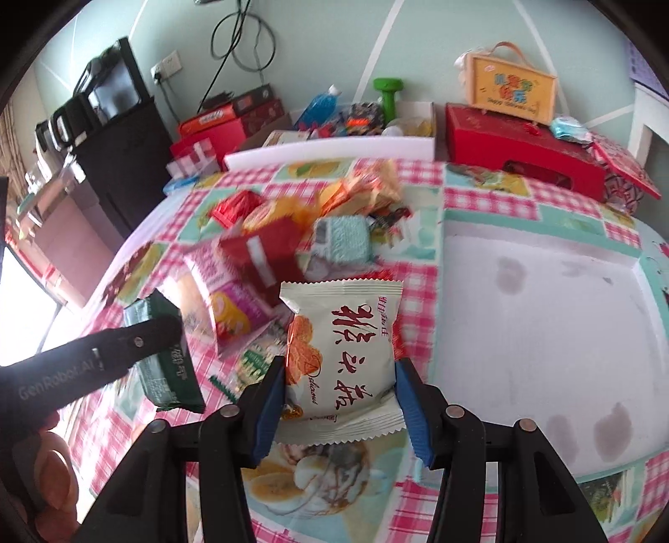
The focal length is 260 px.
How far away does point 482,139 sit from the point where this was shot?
Roughly 13.0 inches from the viewpoint.
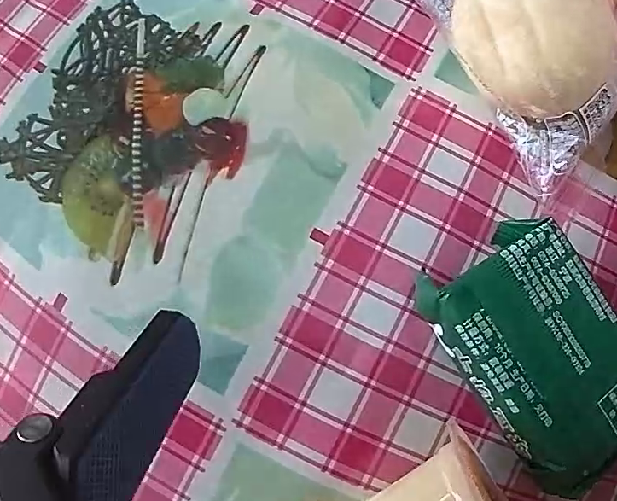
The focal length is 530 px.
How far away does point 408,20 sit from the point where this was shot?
Roughly 7.0 inches from the viewpoint.
